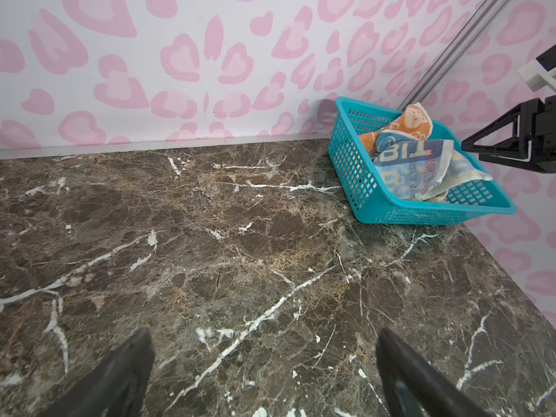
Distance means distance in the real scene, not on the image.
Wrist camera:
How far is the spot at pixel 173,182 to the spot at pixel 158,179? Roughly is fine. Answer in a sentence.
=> The Euclidean distance from the spot at pixel 173,182 to the spot at pixel 158,179 measures 22 millimetres.
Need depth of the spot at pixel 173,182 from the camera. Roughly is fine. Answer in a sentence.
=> The scene depth at the spot at pixel 173,182 is 359 millimetres.
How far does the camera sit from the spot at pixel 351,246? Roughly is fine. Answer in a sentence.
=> From the viewpoint of this photo, the spot at pixel 351,246 is 426 millimetres away.
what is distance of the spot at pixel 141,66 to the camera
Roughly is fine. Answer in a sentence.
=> The distance between the camera and the spot at pixel 141,66 comes out to 315 millimetres.
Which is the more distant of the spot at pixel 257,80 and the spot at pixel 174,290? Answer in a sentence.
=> Of the pair the spot at pixel 257,80 and the spot at pixel 174,290, the one farther out is the spot at pixel 257,80.
